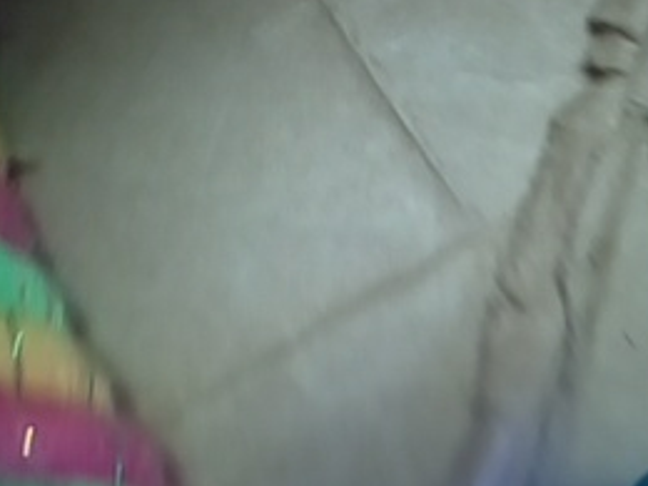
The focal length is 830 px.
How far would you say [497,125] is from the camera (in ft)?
0.293

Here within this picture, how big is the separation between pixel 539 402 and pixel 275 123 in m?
0.041

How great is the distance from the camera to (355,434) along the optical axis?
3.43 inches

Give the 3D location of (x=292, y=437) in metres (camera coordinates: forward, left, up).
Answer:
(0.088, 0.003, -0.021)

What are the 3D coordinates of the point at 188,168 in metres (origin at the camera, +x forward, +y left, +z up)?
(0.092, 0.015, 0.008)

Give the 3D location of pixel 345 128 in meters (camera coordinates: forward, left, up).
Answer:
(0.091, -0.002, 0.013)

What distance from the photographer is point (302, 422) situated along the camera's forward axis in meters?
0.088

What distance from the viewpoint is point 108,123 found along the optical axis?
93 millimetres

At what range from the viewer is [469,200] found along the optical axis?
0.089 metres

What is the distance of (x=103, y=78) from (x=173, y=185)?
15 millimetres

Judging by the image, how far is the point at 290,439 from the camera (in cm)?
8.8

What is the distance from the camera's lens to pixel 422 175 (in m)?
0.089

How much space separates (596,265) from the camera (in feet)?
0.285

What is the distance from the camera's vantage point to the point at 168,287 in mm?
91
